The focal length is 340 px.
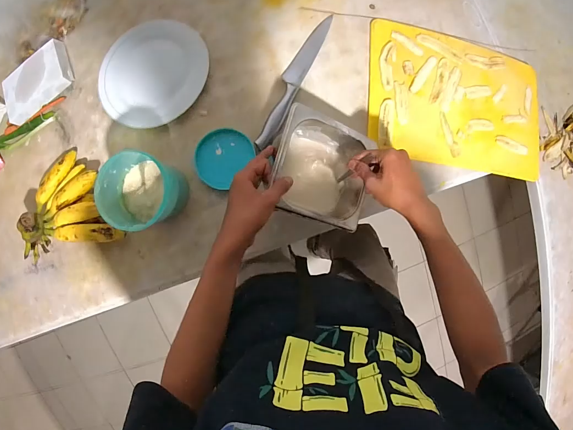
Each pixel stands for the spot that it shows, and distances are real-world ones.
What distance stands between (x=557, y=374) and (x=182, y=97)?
1.266 meters

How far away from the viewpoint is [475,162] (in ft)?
2.045

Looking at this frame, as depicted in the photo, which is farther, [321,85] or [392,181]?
[321,85]

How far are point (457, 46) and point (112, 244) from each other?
824 mm

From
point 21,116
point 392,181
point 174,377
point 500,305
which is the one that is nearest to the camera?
point 174,377

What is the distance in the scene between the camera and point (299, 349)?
1.118 feet

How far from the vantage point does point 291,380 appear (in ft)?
1.019

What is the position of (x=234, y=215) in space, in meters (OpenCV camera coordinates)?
(-0.067, 0.000, 0.432)

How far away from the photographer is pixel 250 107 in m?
0.606

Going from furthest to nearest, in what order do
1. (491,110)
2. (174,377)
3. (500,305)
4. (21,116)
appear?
(500,305)
(491,110)
(21,116)
(174,377)

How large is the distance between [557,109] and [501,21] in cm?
27.5

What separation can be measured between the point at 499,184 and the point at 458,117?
989 millimetres

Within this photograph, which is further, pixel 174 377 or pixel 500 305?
pixel 500 305

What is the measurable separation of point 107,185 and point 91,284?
26.5cm

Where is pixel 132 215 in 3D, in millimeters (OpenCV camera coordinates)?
(-254, -2, 514)

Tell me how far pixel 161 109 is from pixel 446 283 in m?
0.549

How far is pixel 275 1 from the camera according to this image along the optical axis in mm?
595

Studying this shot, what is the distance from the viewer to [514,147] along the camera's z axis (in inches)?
24.49

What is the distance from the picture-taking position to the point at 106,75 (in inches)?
21.77

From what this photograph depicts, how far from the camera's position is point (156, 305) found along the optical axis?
1313 mm

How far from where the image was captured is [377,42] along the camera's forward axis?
0.605 metres

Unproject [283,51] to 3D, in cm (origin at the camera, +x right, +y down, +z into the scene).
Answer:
(-0.8, -32.2, 60.6)

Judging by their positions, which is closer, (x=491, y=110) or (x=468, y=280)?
(x=468, y=280)
